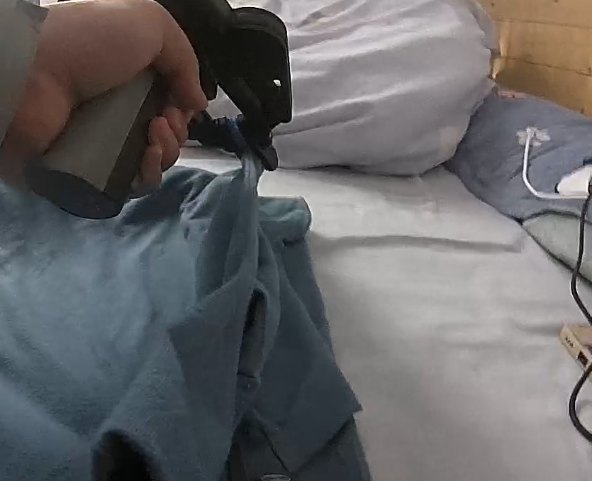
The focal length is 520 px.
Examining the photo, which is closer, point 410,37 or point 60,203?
point 60,203

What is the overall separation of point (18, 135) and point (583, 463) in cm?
30.1

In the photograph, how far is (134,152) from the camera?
22.8 centimetres

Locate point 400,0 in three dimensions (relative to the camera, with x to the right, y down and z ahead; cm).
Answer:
(22.0, -47.7, 96.5)

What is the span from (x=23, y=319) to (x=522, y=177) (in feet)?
2.02

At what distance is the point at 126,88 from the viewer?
22.3 cm

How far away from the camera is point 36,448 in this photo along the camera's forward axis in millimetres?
160

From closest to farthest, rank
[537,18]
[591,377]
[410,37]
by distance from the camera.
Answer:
[591,377] < [410,37] < [537,18]

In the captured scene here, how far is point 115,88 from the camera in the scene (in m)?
0.22

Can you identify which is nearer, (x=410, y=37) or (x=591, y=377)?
(x=591, y=377)

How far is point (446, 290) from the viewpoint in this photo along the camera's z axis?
38.8cm

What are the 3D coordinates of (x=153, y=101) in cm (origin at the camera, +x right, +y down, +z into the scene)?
(-6.5, -6.8, 24.2)

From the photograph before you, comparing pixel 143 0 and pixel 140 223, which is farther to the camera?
pixel 140 223

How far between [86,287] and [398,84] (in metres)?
0.58

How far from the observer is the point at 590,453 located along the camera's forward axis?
0.769ft

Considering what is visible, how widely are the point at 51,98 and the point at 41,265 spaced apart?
0.396ft

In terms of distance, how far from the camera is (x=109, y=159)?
8.21 inches

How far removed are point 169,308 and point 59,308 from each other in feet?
0.18

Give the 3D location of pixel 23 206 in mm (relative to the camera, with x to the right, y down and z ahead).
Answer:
(-177, -27, 318)

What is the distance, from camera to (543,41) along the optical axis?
3.416 ft

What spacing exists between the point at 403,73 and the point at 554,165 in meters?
0.26

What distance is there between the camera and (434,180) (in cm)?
73.9

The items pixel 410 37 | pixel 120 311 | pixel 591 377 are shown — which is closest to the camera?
pixel 120 311
